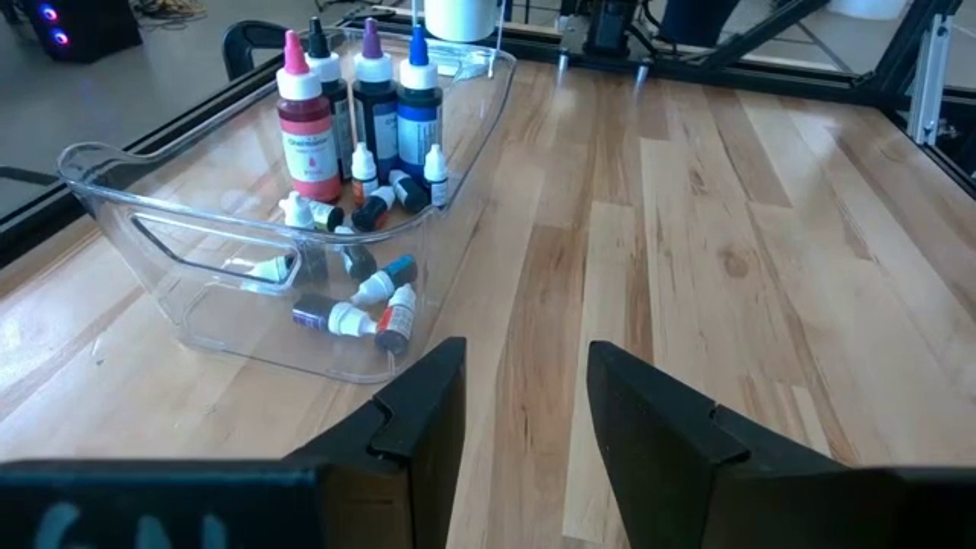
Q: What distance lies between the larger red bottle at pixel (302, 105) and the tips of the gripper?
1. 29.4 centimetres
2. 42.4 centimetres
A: 1. 29.4 centimetres
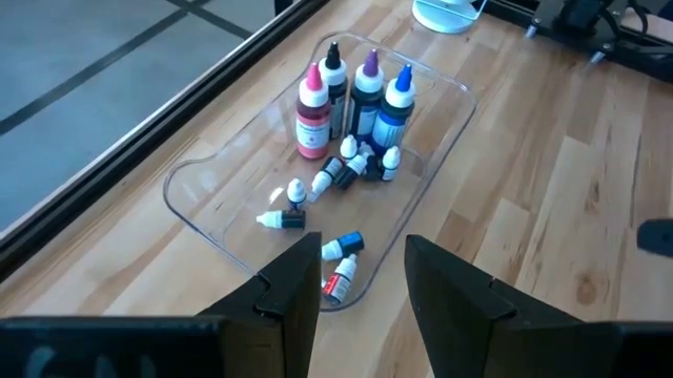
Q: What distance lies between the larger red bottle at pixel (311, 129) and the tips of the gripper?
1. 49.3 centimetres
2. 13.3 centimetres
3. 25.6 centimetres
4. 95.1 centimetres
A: 3. 25.6 centimetres
